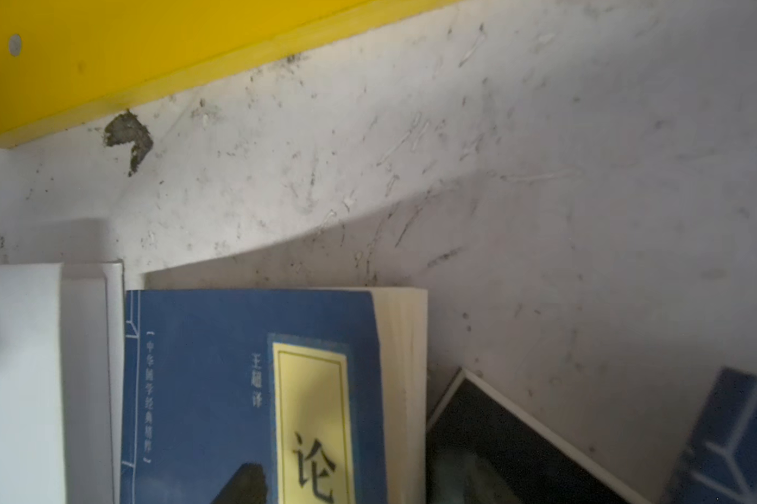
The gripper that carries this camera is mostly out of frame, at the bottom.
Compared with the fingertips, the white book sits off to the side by 15 centimeters to the left.
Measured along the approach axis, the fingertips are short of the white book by 7 centimeters.
